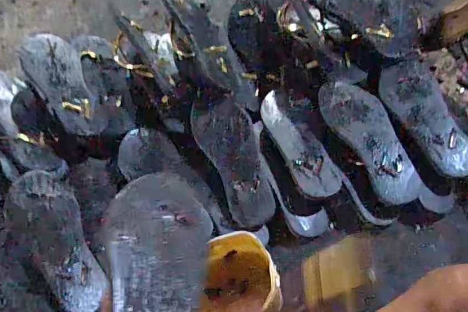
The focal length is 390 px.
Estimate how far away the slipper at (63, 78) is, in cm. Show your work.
Opposite edges: (33, 35), (96, 136)
True span across the view ≈ 21.3 cm
Span in the image = √((96 − 33)² + (136 − 35)²) = 119 px
Distance from the camera = focal length × true span ÷ span in the image = 390 × 21.3 ÷ 119 = 69.8 cm
